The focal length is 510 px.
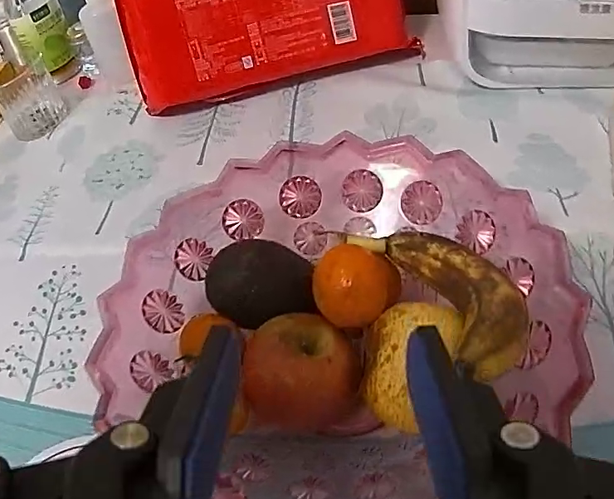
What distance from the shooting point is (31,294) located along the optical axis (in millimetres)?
397

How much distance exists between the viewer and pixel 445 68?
1.625 ft

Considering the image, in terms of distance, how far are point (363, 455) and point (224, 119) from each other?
14.08 inches

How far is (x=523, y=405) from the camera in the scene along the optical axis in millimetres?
238

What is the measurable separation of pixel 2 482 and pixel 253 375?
0.207 metres

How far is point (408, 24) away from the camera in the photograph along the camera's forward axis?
1.839ft

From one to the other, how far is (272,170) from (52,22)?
446 millimetres

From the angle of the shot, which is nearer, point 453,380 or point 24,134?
point 453,380

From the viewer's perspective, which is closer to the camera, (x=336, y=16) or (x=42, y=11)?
(x=336, y=16)

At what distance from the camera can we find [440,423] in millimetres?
90

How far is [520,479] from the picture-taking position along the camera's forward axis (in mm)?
71

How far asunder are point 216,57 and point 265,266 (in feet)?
0.881

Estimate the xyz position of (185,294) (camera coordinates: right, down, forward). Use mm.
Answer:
(-79, 30, 325)

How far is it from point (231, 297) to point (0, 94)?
1.406 feet

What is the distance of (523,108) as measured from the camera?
1.444 feet

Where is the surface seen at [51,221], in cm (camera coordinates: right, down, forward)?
(-24.9, -2.3, 45.0)

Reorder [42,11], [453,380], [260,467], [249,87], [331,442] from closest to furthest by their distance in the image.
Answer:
[453,380], [260,467], [331,442], [249,87], [42,11]

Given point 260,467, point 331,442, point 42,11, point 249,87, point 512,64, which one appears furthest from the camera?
point 42,11

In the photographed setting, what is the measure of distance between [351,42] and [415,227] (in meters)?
0.240

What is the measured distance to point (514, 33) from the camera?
0.391 m

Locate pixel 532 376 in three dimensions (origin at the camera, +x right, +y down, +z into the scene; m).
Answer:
(0.119, 0.070, 0.246)

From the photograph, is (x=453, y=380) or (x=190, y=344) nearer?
(x=453, y=380)

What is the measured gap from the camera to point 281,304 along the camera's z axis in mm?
296
